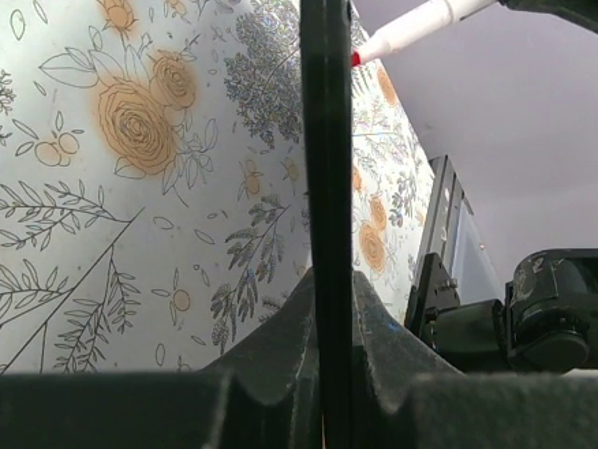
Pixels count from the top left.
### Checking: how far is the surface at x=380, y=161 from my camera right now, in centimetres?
It's roughly 47.6 cm from the lens.

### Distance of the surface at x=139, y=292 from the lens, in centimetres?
About 21.3 cm from the camera.

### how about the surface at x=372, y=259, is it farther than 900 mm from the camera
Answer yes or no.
No

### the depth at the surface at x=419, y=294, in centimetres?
45.9 cm from the camera.

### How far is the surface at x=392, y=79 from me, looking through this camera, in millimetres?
611 mm from the camera.

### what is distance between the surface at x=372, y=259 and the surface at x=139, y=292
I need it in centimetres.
They're about 22.4 cm apart.

